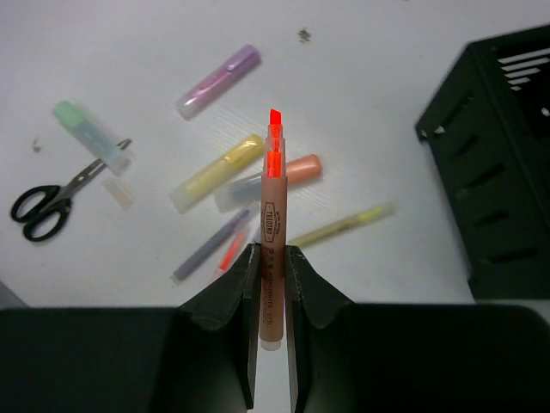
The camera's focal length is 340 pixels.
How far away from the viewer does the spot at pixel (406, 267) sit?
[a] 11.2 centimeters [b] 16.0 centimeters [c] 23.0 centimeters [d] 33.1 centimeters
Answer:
[d] 33.1 centimeters
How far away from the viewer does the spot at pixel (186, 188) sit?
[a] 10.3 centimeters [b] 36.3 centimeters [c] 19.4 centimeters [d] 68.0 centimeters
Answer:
[b] 36.3 centimeters
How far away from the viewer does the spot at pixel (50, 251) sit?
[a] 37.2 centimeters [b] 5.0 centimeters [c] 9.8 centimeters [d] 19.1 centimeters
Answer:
[a] 37.2 centimeters
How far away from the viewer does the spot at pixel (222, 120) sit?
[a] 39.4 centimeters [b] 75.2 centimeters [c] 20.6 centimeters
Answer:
[a] 39.4 centimeters
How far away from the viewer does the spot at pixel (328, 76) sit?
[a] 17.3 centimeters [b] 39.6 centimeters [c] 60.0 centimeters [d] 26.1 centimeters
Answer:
[b] 39.6 centimeters
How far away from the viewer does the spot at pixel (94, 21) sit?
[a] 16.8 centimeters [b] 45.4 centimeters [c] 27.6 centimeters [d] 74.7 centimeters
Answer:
[b] 45.4 centimeters
